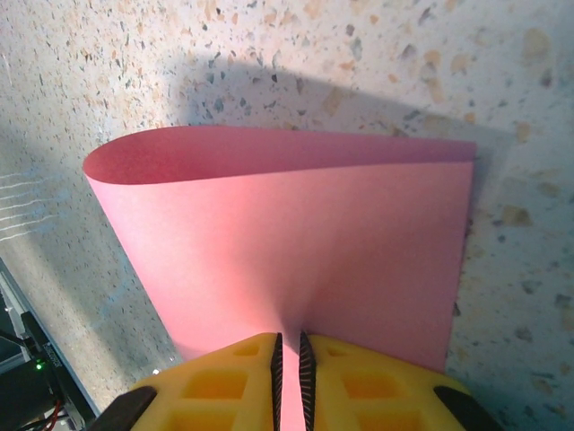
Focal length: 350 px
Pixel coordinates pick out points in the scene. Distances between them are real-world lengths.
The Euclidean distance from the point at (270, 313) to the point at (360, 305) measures 27mm.
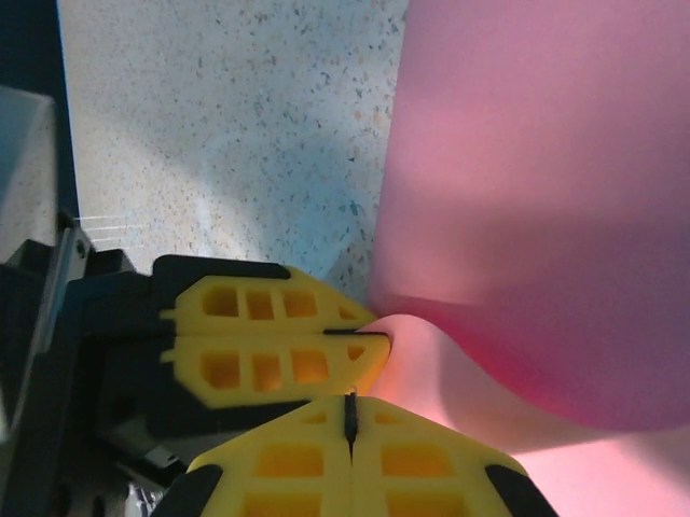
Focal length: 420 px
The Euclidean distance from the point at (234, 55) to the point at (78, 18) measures 340mm.
